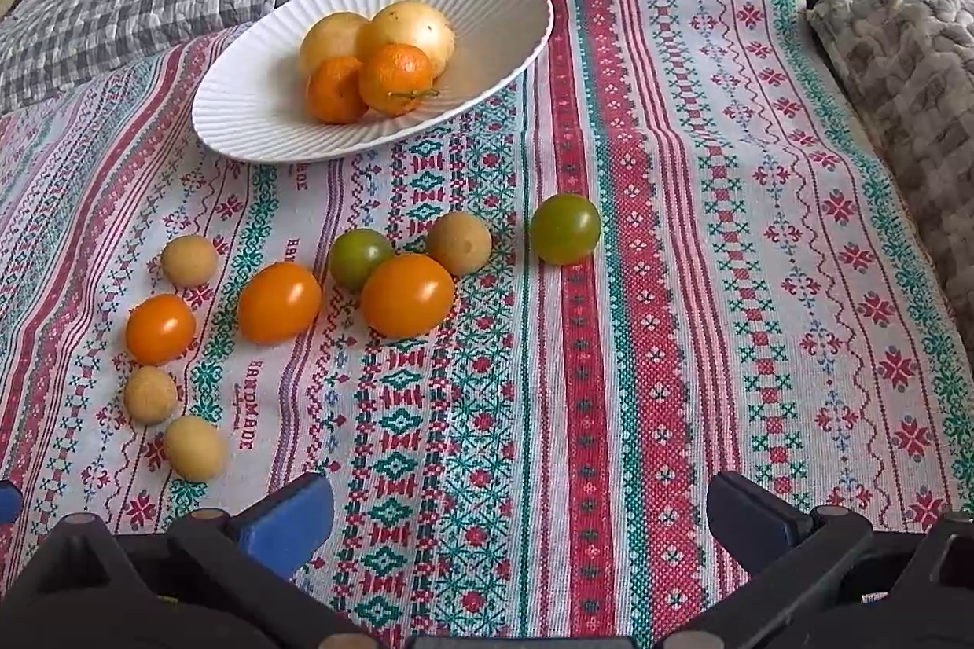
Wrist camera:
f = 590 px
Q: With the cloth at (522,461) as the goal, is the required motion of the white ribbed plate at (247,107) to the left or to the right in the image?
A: right
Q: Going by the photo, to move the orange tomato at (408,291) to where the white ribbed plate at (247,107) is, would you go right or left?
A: left
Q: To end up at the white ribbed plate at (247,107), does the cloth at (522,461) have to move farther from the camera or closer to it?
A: farther
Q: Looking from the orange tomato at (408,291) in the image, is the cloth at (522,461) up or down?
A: down
